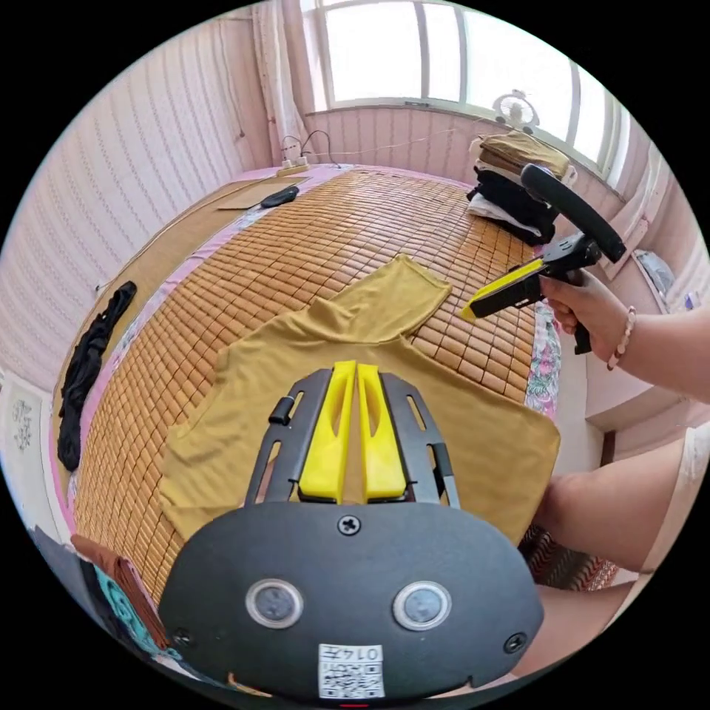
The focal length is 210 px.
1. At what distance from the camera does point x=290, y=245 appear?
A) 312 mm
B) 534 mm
B
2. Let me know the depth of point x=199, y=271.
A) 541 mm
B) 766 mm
A
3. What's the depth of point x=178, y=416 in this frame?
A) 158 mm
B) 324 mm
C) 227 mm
B
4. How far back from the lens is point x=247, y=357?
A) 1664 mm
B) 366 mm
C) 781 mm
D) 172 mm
B
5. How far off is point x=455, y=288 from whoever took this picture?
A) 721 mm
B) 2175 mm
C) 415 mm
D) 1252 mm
C
